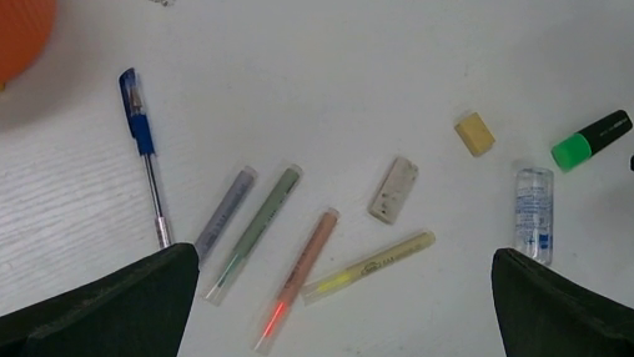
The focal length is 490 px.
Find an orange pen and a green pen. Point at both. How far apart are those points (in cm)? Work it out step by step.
Orange pen: pixel (277, 316), depth ≈ 34.9 cm
Green pen: pixel (287, 180), depth ≈ 37.0 cm
Offset across the image ≈ 9.8 cm
Depth offset = 37.0 - 34.9 = 2.1 cm
Distance = √(offset across the image² + depth offset²) = √(9.8² + 2.1²) = 10.0 cm
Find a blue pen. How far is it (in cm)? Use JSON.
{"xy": [130, 86], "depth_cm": 35.0}
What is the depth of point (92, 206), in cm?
33.0
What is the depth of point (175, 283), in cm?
13.3
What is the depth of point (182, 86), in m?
0.367
